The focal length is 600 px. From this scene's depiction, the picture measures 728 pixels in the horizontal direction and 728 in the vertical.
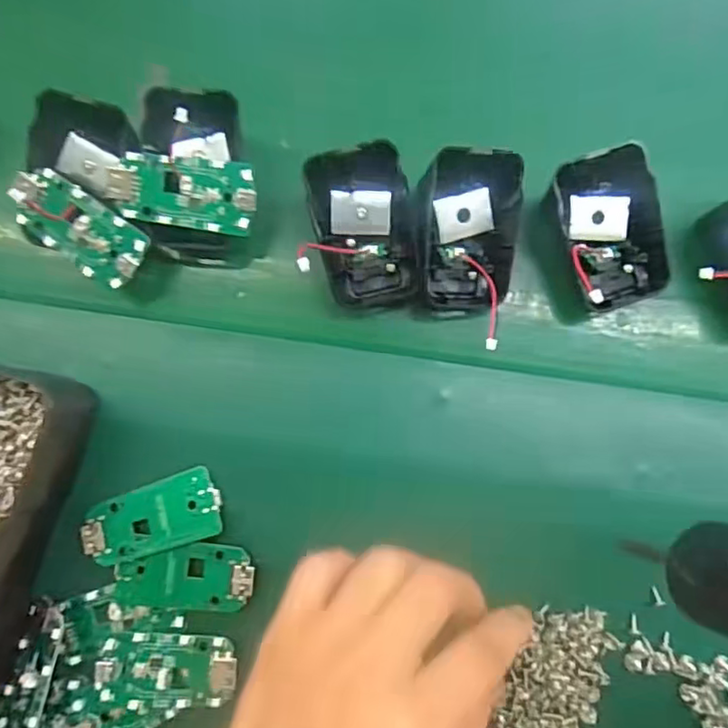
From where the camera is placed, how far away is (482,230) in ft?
0.93

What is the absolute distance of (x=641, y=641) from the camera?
275 millimetres

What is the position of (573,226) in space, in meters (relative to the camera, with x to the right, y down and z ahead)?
(0.098, -0.064, 0.279)

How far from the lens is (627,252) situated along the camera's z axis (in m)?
0.28

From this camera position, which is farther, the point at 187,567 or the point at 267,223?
the point at 267,223

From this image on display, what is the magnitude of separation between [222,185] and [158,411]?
122 mm

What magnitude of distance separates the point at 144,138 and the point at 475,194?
15.6 centimetres

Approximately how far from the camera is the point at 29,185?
271 millimetres

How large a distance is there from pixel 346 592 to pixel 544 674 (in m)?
0.11

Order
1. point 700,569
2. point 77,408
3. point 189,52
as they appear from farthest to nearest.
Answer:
point 189,52, point 77,408, point 700,569

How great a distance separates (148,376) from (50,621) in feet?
0.39

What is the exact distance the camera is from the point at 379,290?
0.965ft

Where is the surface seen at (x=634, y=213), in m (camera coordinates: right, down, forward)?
(0.126, -0.070, 0.280)

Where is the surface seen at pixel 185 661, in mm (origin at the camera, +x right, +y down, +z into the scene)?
(-82, 136, 275)

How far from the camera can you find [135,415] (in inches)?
12.08

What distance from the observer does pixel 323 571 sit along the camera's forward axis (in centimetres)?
24.0

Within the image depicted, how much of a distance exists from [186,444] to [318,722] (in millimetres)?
169

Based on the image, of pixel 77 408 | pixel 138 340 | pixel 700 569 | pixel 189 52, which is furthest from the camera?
pixel 189 52

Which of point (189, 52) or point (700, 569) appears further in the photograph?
point (189, 52)

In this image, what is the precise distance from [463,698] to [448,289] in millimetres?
174

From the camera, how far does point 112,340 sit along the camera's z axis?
11.69 inches

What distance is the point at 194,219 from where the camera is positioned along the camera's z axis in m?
0.28

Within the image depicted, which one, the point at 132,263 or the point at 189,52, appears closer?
the point at 132,263
